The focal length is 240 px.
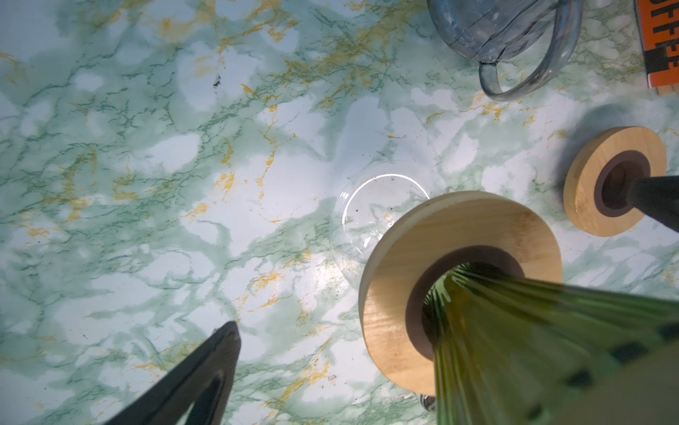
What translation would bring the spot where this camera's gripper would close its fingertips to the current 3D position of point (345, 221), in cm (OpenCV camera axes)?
(-0.7, -2.9, 12.9)

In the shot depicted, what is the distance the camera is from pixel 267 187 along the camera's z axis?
0.205 meters

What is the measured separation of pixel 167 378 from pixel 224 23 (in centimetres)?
20.0

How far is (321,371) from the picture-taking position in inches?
10.29

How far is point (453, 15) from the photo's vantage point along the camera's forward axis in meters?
0.165

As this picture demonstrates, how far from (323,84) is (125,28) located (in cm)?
13.9

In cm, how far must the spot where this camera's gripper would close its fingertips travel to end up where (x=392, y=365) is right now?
3.6

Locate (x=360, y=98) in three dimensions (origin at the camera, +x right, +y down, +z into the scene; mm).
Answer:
(6, -76, 198)

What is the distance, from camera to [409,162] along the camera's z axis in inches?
8.57

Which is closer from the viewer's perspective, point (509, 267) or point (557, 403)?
point (557, 403)

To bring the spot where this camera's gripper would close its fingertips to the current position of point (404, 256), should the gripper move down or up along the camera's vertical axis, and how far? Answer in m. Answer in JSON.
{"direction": "up", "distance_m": 0.027}

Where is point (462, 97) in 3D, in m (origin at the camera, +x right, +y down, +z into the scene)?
(0.095, -0.082, 0.210)

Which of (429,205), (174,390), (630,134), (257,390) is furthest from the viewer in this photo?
(257,390)

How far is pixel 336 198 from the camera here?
0.216 metres

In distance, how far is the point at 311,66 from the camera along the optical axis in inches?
7.35

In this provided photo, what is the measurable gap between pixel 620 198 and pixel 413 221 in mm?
279

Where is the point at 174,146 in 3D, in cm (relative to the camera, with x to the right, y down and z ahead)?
(-14.2, -3.7, 18.7)

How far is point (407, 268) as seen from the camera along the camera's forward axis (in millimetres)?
102

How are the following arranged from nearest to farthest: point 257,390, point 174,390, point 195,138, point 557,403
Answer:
point 557,403 < point 174,390 < point 195,138 < point 257,390

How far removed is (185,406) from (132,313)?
0.216 meters

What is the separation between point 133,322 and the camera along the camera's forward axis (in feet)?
0.710

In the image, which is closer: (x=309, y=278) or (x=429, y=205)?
(x=429, y=205)

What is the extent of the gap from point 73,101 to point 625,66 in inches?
18.44

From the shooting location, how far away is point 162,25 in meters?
0.167

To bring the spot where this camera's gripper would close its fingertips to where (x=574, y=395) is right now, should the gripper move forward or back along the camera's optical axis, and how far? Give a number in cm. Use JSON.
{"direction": "back", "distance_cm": 5.5}

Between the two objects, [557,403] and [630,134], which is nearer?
[557,403]

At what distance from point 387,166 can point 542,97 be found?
0.515 feet
